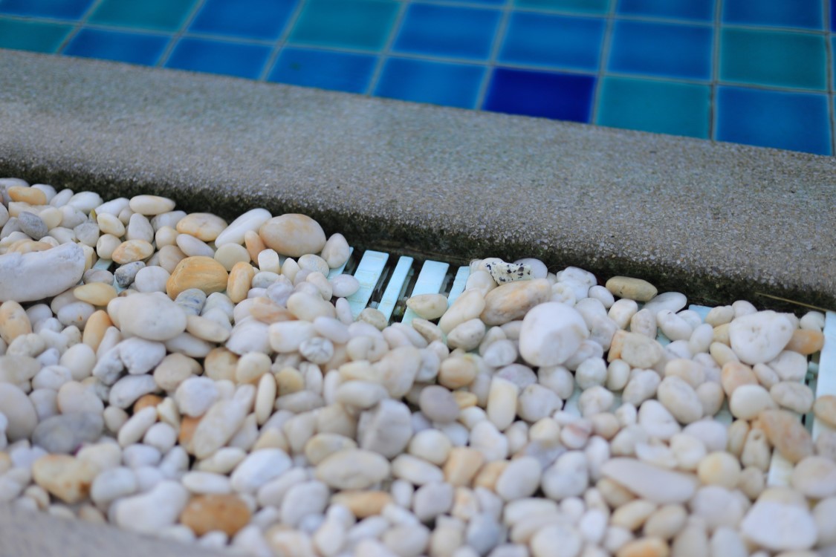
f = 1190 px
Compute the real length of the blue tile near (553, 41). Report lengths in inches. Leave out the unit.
3.7
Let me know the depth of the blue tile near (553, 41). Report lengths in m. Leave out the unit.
1.159
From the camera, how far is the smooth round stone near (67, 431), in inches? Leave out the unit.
29.8
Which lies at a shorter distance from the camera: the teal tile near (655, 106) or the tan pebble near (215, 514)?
tan pebble
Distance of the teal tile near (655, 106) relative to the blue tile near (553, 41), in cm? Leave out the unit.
13.6
